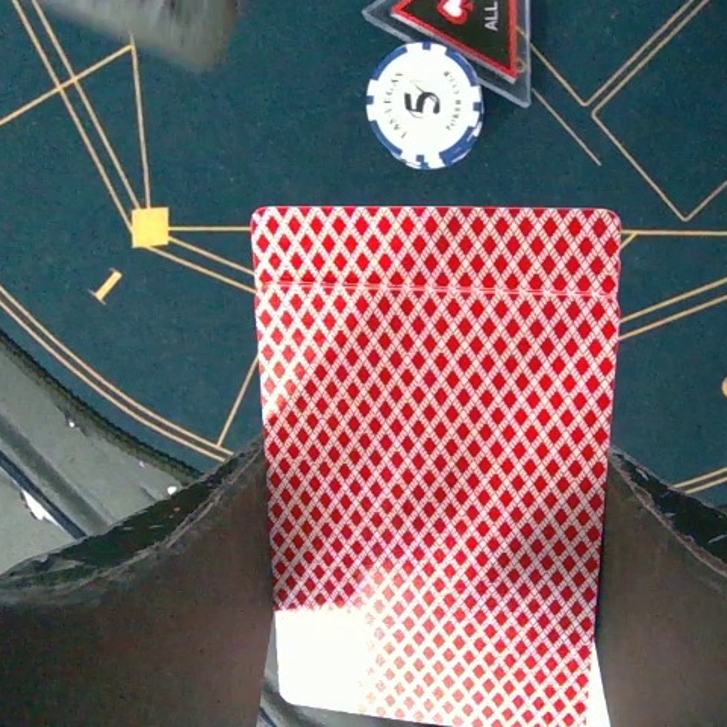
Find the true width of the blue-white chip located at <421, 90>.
Close to 41 millimeters.
